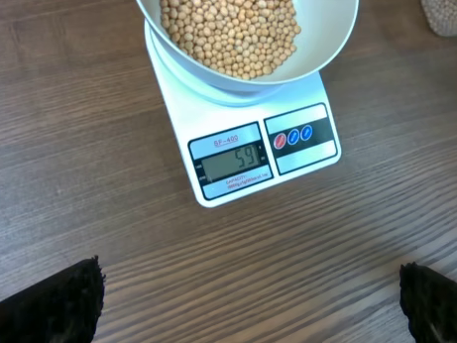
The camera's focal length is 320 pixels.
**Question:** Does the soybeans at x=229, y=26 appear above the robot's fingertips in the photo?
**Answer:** yes

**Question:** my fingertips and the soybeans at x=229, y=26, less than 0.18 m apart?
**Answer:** no

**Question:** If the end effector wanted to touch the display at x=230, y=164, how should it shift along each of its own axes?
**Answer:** left 0.026 m / down 0.054 m / forward 0.189 m

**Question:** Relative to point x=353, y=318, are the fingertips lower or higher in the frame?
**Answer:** higher

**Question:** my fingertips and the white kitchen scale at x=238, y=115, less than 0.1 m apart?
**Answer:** no

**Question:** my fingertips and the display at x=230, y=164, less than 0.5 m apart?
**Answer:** yes

